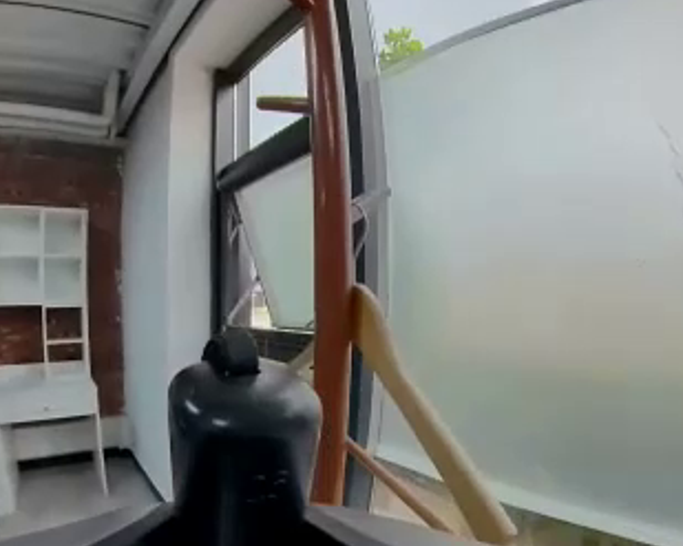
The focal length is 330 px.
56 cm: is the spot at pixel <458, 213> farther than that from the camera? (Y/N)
Y
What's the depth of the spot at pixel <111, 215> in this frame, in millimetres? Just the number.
2220
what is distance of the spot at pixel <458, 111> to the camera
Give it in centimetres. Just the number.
96.5
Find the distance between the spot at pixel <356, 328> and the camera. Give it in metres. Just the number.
0.281
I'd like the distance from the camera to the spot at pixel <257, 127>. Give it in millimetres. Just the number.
1704
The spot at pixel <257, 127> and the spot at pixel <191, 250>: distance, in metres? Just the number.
0.742
